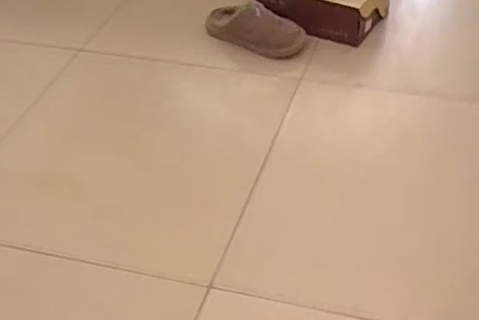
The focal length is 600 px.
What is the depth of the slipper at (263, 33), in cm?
149.9
